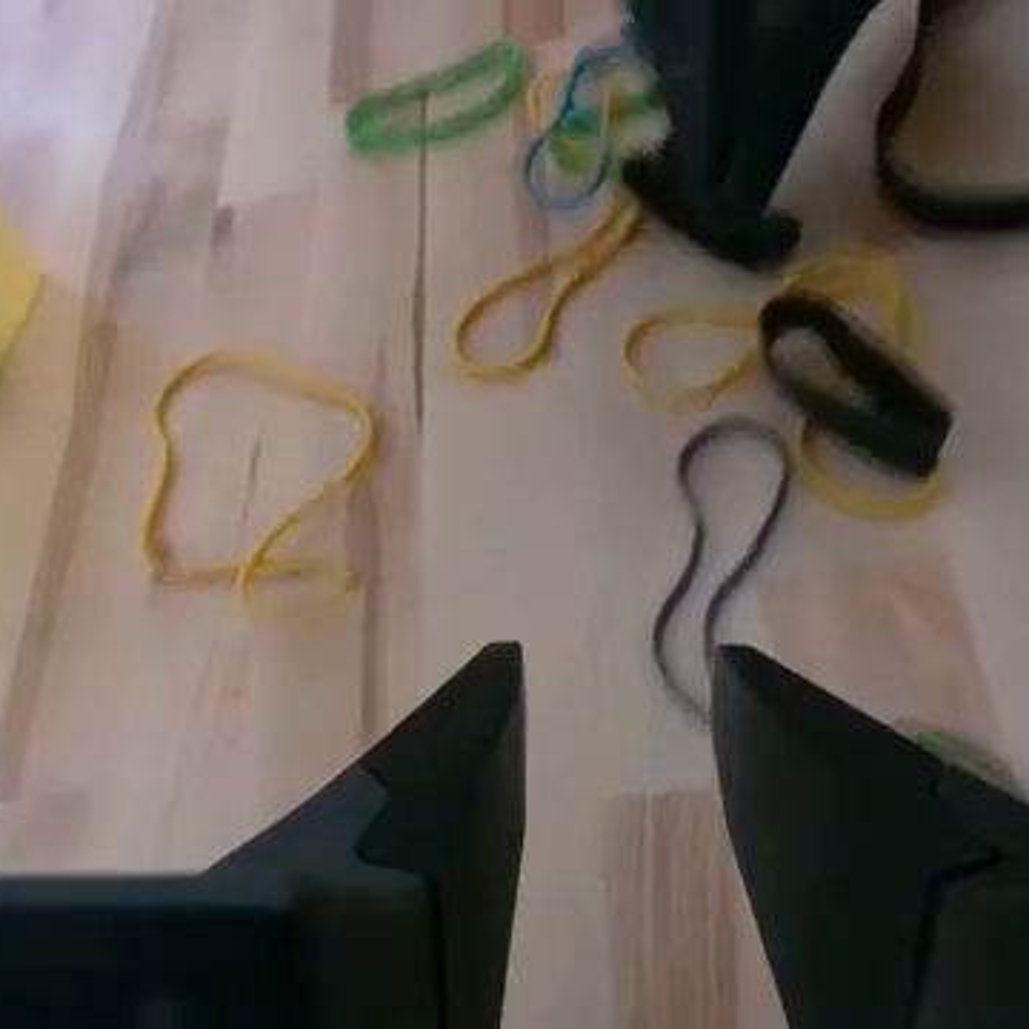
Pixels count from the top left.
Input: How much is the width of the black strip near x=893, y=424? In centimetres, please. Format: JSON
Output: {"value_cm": 2.5}
